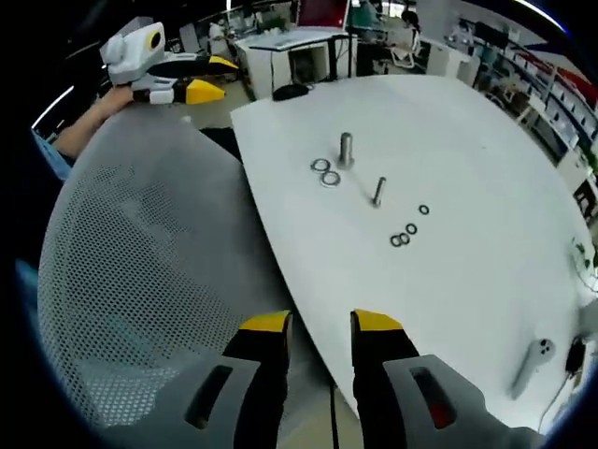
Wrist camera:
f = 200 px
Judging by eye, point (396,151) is 35.6 centimetres from the camera.
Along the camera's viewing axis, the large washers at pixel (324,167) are 34.5 centimetres out.
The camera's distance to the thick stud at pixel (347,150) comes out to 30.6 centimetres.
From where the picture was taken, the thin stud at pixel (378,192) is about 27.3 centimetres away.
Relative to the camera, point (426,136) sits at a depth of 38.0 centimetres.
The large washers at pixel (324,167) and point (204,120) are 272.7 centimetres apart.
